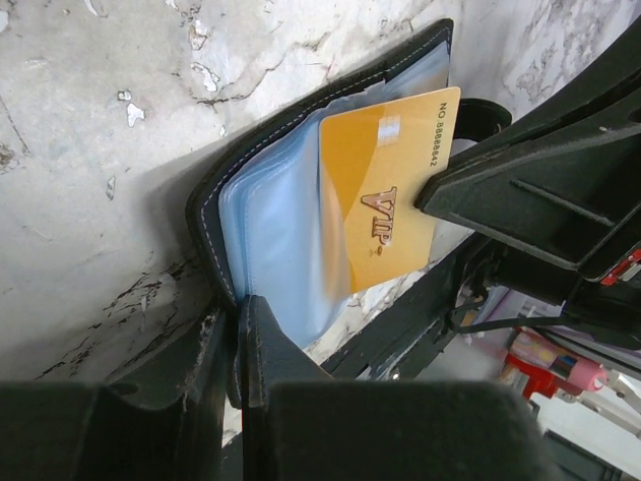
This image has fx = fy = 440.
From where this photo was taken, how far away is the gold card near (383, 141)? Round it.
16 cm
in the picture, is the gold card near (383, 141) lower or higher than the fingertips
higher
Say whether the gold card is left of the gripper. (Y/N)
N
